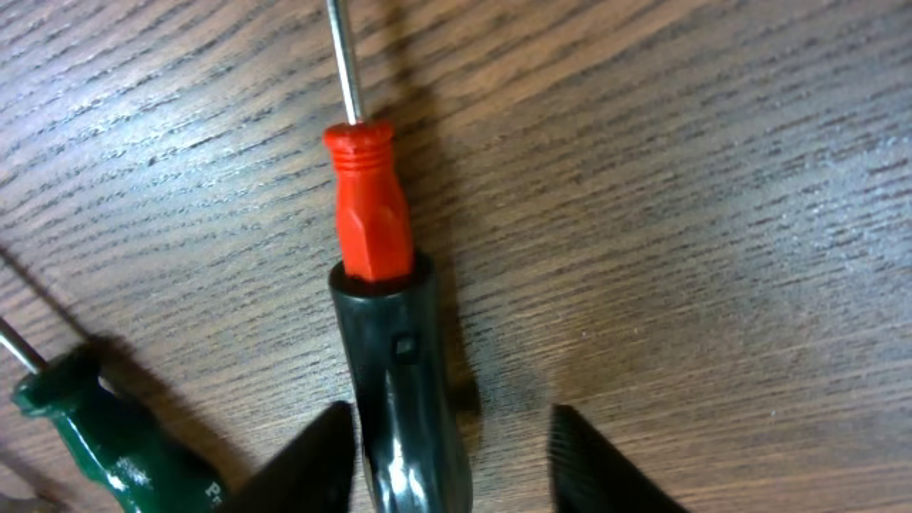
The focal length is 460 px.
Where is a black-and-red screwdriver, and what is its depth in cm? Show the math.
Pixel: (385, 278)
Endpoints: (333, 268), (419, 252)
Apparent size = sqrt((419 - 333)^2 + (268 - 252)^2) = 87 px
Actual size: about 1.4 cm
Distance = focal length * actual size / apparent size = 460 * 1.4 / 87 = 7.4 cm
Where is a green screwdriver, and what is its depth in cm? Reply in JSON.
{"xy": [160, 479], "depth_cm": 11.1}
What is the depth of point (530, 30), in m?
0.068
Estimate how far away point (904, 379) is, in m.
0.090
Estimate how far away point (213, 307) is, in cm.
9.9
